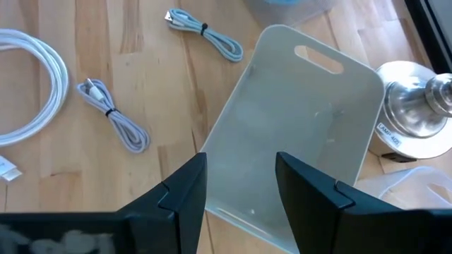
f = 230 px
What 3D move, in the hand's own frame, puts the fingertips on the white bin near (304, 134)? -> right 8.8 centimetres; down 5.7 centimetres; forward 17.4 centimetres
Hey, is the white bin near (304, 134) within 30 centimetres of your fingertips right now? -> yep
